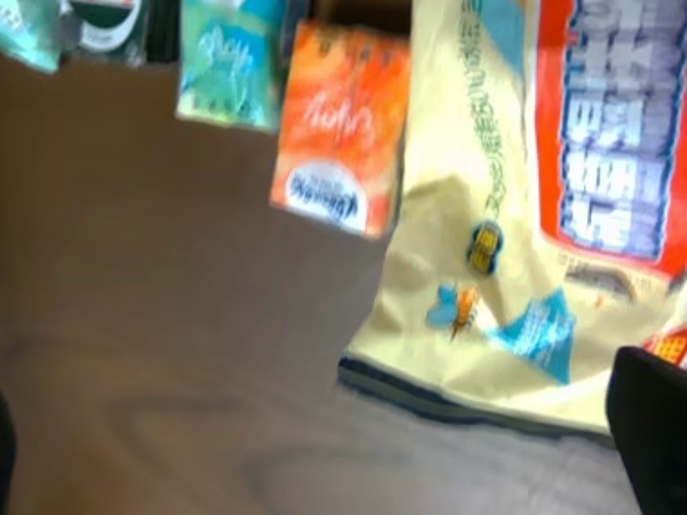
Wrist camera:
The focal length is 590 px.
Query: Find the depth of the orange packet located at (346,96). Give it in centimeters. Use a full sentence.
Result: The distance from the camera to the orange packet located at (346,96) is 21.0 centimeters.
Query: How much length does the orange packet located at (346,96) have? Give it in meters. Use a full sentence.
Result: The real-world length of the orange packet located at (346,96) comes to approximately 0.070 meters.
